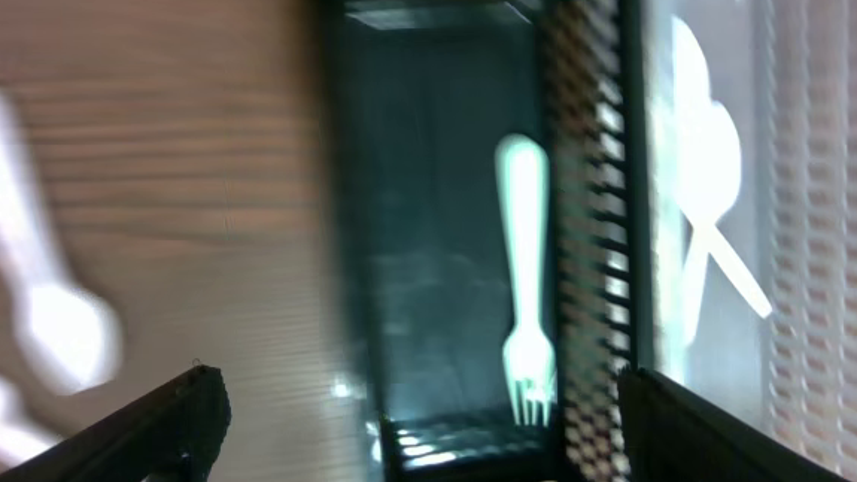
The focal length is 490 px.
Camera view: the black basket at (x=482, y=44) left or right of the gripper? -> right
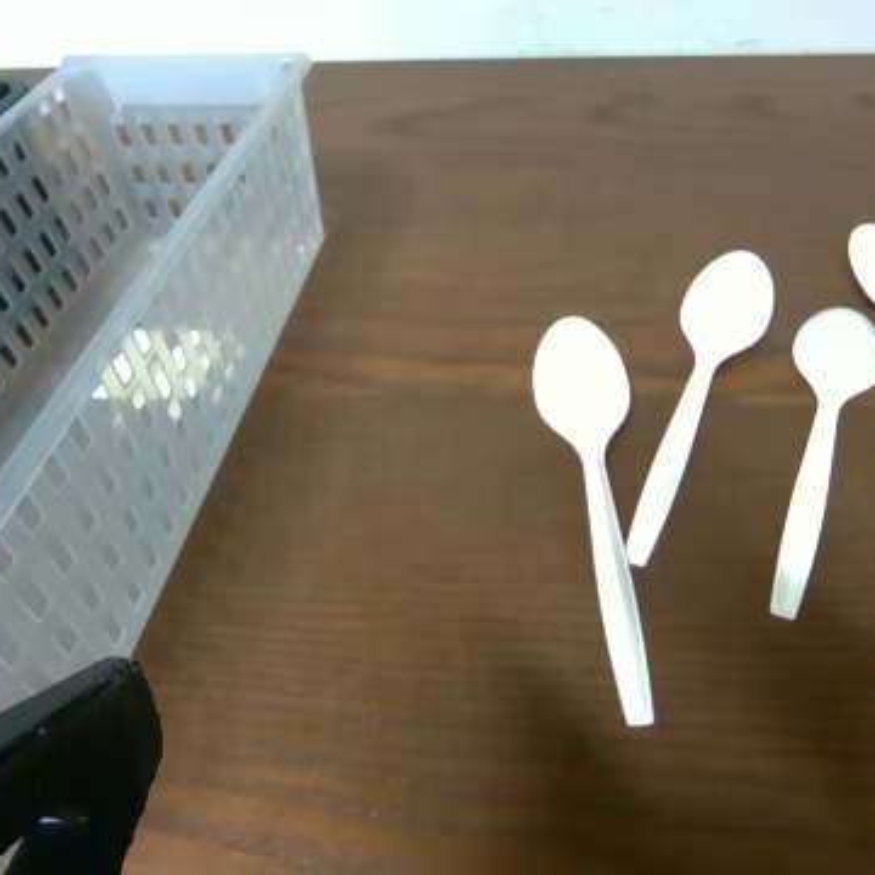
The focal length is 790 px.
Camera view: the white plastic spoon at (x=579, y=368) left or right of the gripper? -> right
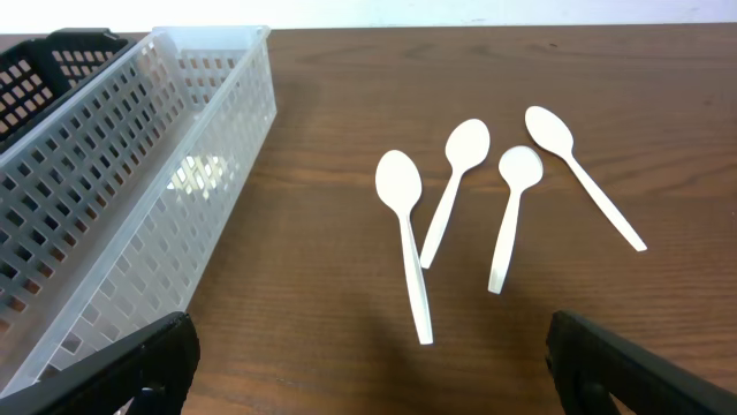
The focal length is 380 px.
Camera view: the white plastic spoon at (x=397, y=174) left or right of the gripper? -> right
